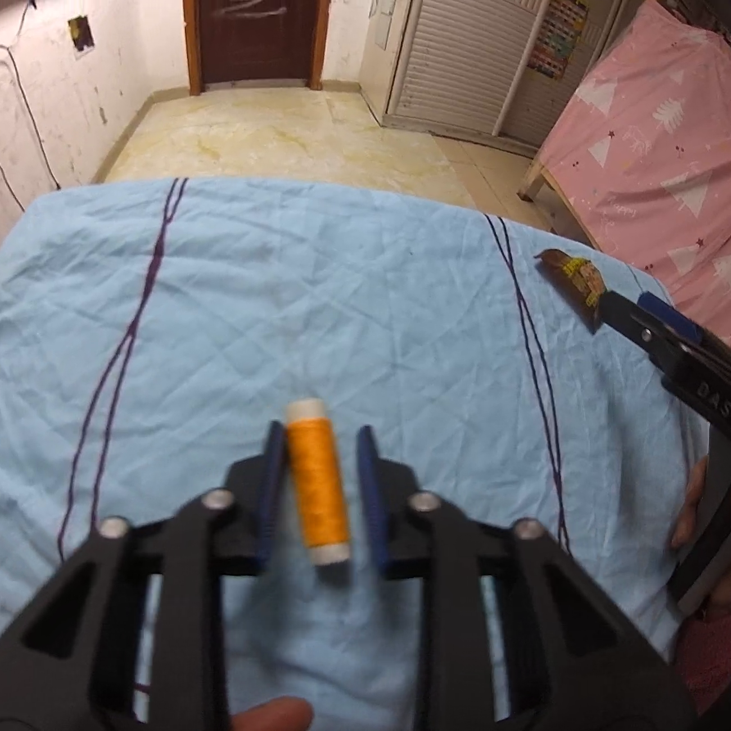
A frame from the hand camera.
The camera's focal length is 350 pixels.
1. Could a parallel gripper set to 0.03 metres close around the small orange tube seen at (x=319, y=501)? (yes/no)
yes
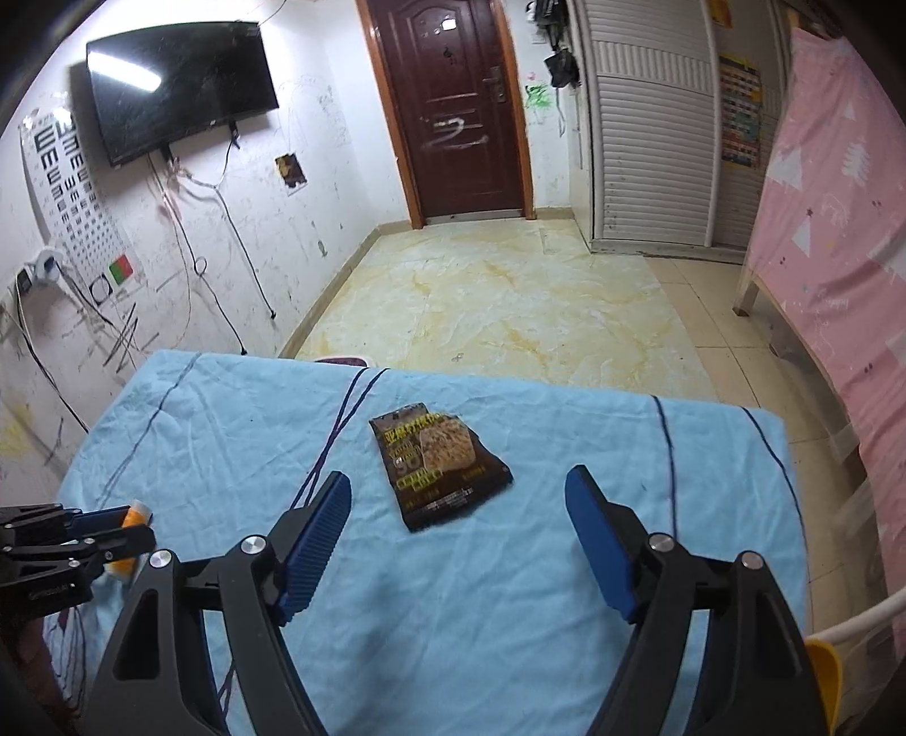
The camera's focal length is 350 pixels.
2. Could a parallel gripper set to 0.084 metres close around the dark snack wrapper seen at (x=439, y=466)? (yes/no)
yes
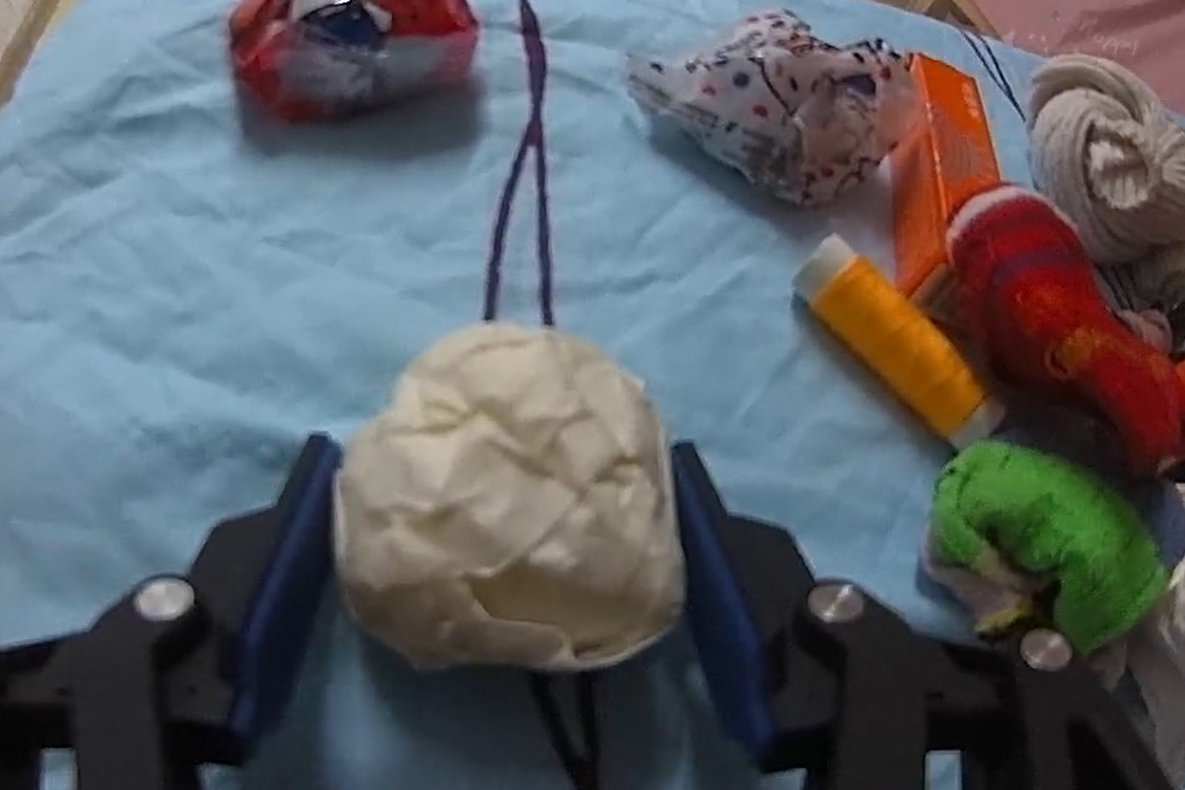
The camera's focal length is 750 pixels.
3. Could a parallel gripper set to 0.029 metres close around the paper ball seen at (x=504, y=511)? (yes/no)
no
